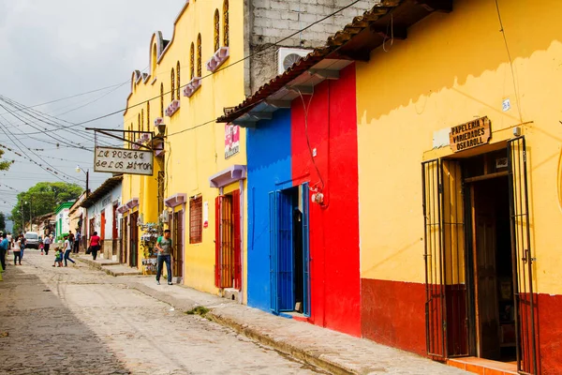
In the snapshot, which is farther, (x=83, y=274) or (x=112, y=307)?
(x=83, y=274)

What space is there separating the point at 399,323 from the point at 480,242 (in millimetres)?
1471

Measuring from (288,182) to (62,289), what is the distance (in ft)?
32.4

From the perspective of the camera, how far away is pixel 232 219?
623 inches

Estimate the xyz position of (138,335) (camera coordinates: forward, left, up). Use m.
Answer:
(10.56, 2.20, -2.27)

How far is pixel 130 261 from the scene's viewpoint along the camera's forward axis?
97.9 ft

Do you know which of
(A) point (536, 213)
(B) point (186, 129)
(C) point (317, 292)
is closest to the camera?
(A) point (536, 213)

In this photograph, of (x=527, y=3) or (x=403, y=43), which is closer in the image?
(x=527, y=3)

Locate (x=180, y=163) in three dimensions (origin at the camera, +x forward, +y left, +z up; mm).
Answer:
(21031, 3091, 733)

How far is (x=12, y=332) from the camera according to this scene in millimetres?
10898

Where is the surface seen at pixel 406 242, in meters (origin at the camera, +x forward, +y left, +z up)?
(8.41, -1.53, -0.67)

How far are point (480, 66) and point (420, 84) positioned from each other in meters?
1.16

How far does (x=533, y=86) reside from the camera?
6.25 m

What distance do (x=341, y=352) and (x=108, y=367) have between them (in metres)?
2.78

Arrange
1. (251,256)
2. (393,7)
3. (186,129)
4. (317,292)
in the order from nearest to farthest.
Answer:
(393,7), (317,292), (251,256), (186,129)

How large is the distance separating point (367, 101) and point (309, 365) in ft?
11.8

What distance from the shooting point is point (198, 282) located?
18.5 meters

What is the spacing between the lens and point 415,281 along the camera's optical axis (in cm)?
815

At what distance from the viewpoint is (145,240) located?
2455cm

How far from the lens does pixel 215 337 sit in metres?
10.7

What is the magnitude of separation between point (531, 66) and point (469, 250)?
7.84ft

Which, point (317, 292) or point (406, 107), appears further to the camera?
point (317, 292)

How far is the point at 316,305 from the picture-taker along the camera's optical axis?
11.1 m
